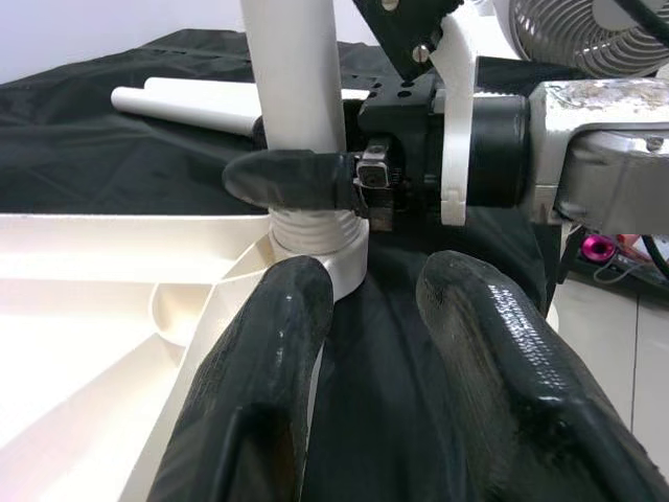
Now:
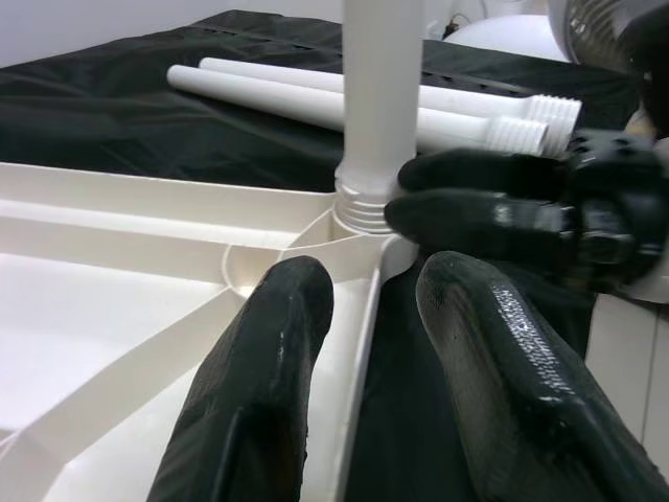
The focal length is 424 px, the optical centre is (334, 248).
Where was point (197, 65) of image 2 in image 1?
[142, 86]
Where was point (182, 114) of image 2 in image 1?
[124, 136]
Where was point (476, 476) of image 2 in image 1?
on the gripper
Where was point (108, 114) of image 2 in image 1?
[45, 141]
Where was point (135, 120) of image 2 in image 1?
[73, 146]
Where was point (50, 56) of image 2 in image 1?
out of view
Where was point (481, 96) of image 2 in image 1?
hidden
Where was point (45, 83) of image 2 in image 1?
out of view
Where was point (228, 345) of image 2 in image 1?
on the gripper
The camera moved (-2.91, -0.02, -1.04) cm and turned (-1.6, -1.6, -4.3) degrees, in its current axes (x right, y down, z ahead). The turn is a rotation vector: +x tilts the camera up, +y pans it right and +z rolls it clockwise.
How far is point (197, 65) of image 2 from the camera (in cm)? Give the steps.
Match in image 1: (142, 86)
Lens distortion: small
Corrected for the turn = (142, 86) rotated by (1.6, 1.6, 4.3) degrees = (167, 61)
Shift in x = 167 - 197 = -30 px
Pixels from centre = 167 - 334 = -167 px
Depth = (focal length * move right - pixels from centre * move ahead) / shift = (424 * (-2.91) - (-167) * (-1.04)) / (-30) = (-1233.84 - 173.68) / (-30) = -1407.52 / (-30) = 46.9 cm
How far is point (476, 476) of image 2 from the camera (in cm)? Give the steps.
Match in image 1: it moves with the camera, so can't triangulate
Depth: about 6.8 cm
